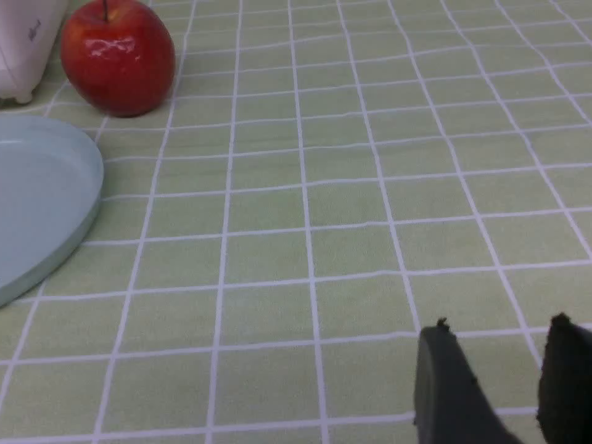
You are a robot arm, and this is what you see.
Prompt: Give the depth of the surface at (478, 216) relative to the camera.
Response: The depth is 314 mm.

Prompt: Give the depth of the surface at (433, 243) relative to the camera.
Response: The depth is 302 mm.

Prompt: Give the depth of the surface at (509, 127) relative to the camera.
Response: The depth is 373 mm.

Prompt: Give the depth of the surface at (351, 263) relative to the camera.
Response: The depth is 296 mm.

